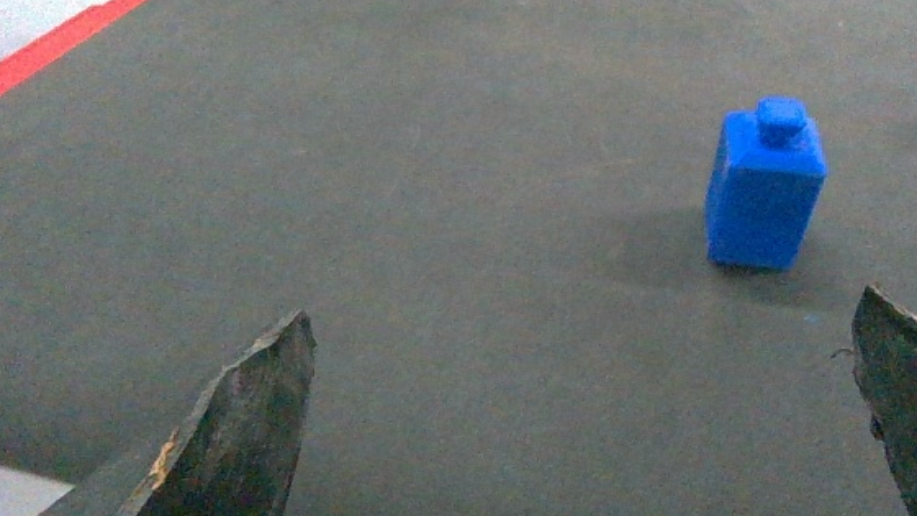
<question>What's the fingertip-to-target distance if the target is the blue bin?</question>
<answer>243mm</answer>
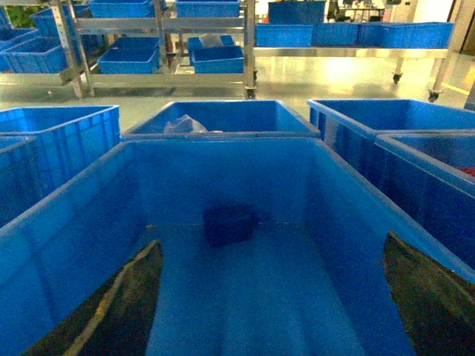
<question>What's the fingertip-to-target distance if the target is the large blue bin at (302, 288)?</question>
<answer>313mm</answer>
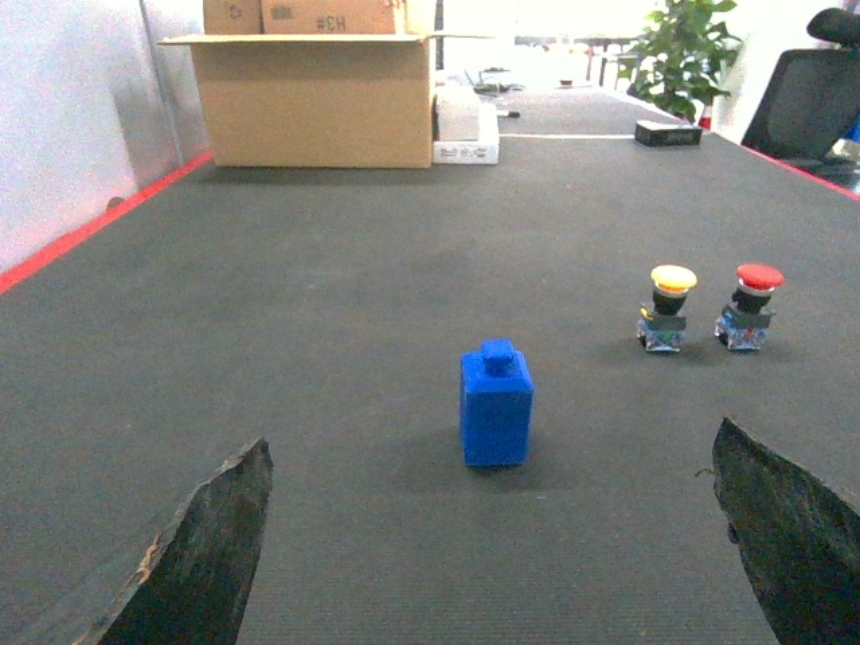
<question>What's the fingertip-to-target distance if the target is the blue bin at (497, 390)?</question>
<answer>262mm</answer>
